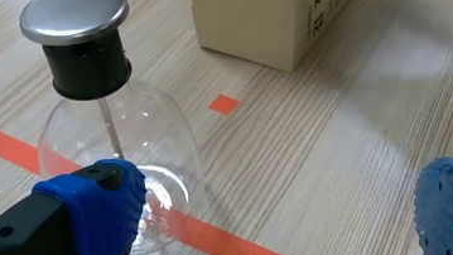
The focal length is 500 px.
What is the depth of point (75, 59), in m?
0.225
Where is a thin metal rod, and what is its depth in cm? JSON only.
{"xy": [101, 102], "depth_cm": 24.9}
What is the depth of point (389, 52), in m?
0.429
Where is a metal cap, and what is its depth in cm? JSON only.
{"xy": [73, 14], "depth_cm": 22.2}
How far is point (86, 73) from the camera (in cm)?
23.2
